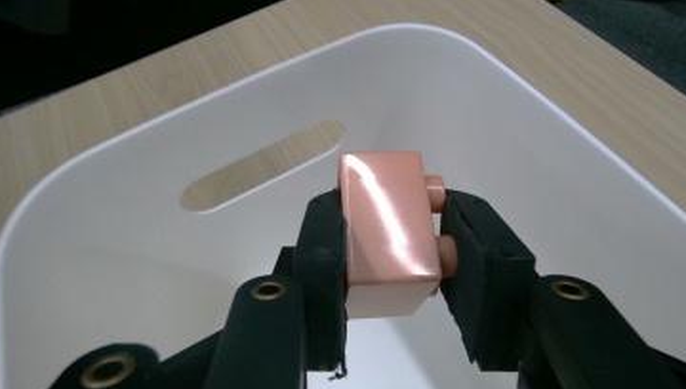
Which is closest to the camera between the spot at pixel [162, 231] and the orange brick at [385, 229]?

the orange brick at [385, 229]

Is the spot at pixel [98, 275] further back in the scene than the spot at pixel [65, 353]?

yes

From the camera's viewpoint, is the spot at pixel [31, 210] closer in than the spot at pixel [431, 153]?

yes

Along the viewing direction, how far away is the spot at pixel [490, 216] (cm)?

~8.7 centimeters

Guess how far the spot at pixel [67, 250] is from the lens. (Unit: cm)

~15.1 centimeters

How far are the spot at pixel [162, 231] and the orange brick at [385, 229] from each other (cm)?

~13.6 centimeters

